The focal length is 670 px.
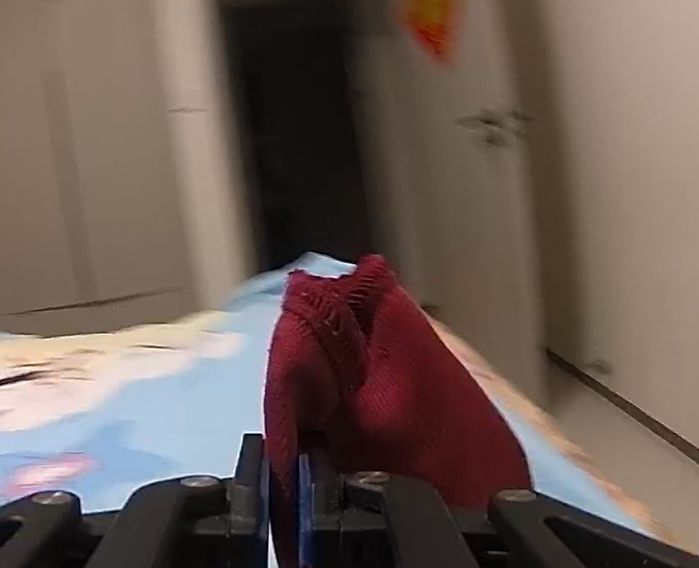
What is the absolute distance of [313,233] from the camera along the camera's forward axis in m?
4.138

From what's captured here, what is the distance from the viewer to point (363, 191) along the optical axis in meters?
4.353

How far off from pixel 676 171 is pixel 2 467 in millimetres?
1716

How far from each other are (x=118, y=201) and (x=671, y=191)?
6.832 feet

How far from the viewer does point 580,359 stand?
95.82 inches

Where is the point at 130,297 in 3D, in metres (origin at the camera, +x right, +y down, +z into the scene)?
(-0.912, 0.057, 2.730)

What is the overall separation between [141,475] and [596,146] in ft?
6.279

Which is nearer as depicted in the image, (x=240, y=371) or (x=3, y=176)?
(x=240, y=371)

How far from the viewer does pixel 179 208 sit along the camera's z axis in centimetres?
271.3

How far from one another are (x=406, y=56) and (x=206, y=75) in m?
0.832

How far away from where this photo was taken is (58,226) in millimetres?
2651

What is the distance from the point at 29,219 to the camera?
2630 millimetres

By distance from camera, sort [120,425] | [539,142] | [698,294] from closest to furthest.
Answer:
[120,425] < [698,294] < [539,142]

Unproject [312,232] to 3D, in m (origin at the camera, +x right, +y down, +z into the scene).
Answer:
(-0.227, -0.312, 4.138)

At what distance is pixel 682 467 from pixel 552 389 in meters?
0.743

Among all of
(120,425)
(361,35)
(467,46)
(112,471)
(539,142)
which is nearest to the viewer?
(112,471)

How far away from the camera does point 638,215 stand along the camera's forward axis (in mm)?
1927

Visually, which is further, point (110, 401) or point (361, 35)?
point (361, 35)

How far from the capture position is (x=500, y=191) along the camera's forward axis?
2.102 meters

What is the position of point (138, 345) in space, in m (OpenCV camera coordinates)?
(-0.373, 0.111, 1.161)

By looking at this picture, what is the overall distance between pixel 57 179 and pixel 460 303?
5.700 ft

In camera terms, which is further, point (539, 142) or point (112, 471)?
point (539, 142)

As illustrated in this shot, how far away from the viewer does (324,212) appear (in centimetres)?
422.6
